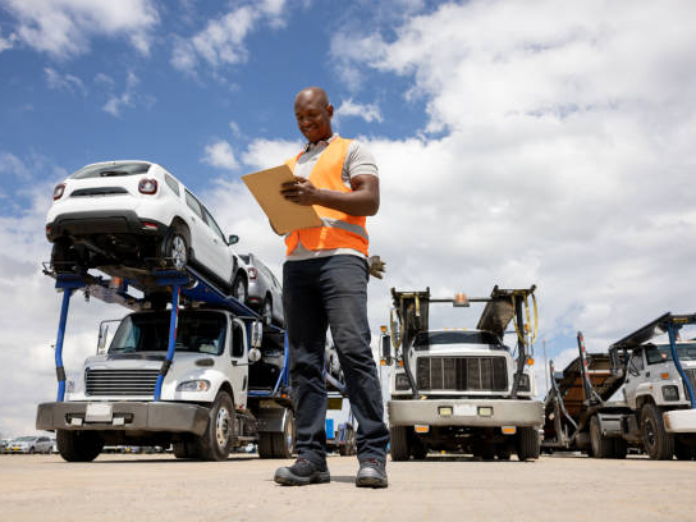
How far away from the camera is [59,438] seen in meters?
9.05

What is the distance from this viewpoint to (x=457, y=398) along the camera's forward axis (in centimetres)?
1032

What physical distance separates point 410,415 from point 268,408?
11.2 feet

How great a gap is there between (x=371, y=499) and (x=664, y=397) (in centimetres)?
1104

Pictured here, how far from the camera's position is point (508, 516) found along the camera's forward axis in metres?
2.08

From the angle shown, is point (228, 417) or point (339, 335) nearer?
point (339, 335)

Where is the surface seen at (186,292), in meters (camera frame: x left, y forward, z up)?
(2.55, 10.38, -0.49)

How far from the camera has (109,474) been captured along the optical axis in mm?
5056

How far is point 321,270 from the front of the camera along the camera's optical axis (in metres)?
3.68

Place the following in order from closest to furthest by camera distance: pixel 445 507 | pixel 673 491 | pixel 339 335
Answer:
1. pixel 445 507
2. pixel 673 491
3. pixel 339 335

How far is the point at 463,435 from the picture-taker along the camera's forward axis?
1055cm

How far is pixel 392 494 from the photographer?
287 centimetres

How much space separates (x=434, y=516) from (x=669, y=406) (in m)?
11.6

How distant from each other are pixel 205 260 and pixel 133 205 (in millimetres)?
1875

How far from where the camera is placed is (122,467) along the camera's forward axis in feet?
22.1

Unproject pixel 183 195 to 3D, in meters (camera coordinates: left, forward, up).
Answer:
(2.48, 9.91, 0.99)

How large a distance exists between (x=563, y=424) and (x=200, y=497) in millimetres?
16835

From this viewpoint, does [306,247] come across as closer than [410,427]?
Yes

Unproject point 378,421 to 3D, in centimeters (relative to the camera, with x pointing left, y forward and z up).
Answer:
(-16, 360, -87)

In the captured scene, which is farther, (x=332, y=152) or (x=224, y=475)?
(x=224, y=475)

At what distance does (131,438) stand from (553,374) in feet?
39.8

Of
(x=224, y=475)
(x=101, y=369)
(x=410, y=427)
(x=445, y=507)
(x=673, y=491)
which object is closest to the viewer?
(x=445, y=507)

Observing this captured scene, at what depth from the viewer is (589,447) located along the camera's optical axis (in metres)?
16.1
